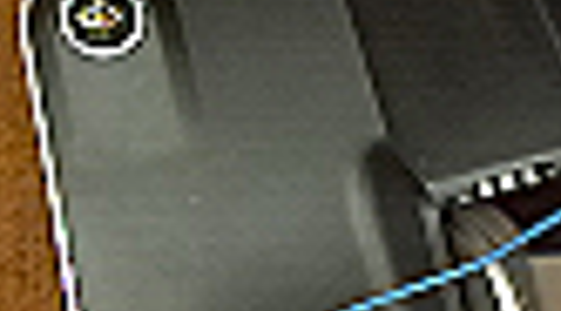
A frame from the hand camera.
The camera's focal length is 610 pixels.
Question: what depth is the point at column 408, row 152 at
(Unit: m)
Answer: Looks like 0.453 m.

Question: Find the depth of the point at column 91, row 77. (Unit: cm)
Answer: 42.4 cm or so.

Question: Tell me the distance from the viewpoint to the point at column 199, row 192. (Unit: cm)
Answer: The point at column 199, row 192 sits about 41.5 cm away.

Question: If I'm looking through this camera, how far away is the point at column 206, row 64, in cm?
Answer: 43.4 cm or so.

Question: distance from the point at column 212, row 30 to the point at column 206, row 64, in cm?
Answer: Looks like 2.6 cm.

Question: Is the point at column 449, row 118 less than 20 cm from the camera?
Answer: no

